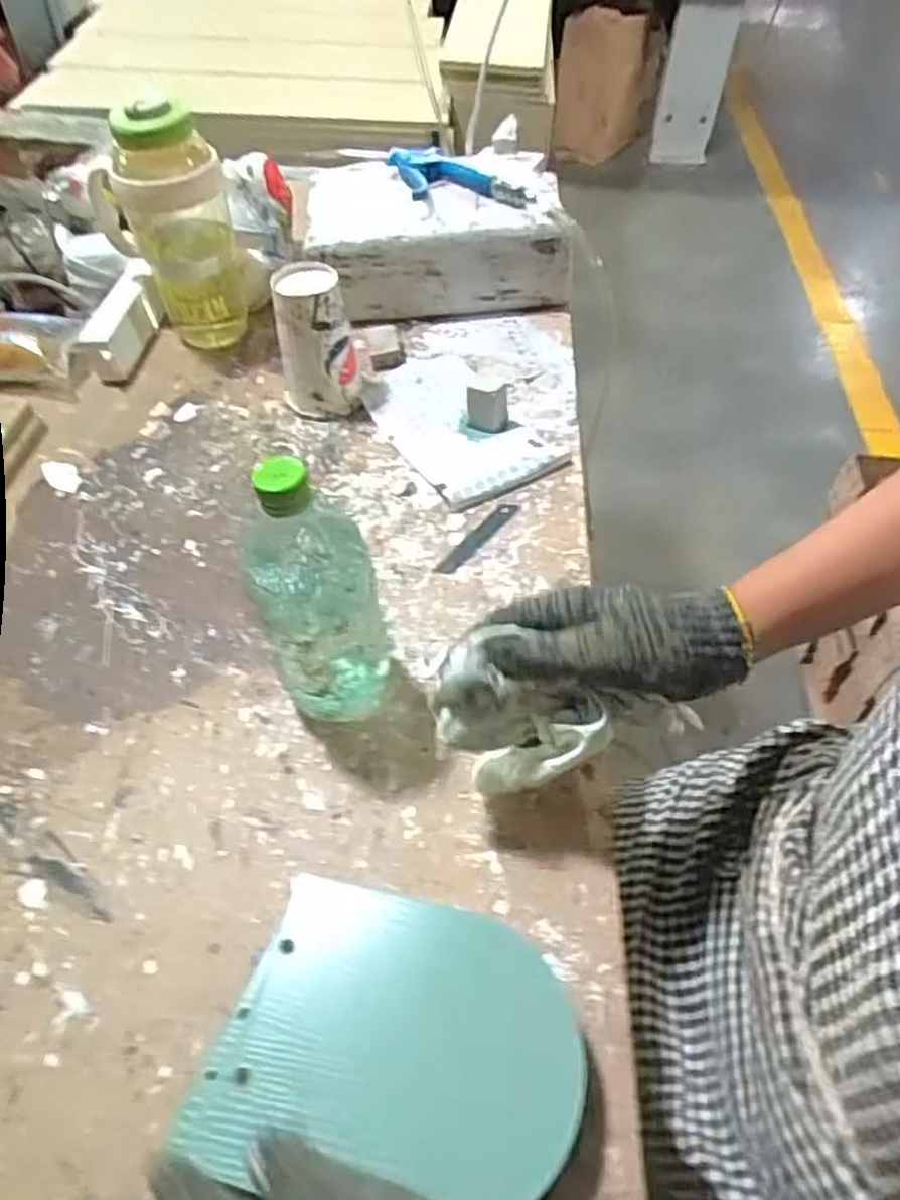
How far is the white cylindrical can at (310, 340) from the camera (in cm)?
75.1
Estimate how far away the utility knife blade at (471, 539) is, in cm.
65.9
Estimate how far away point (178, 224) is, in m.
0.751
